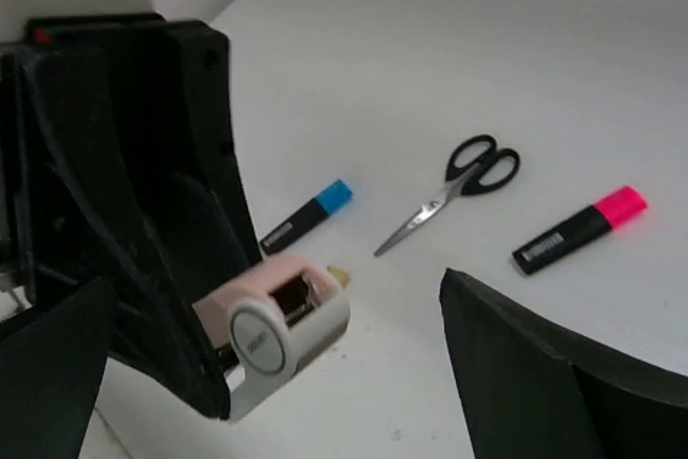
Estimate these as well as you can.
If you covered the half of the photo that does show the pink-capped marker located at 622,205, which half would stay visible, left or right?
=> left
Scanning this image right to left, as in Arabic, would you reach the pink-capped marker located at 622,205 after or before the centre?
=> before
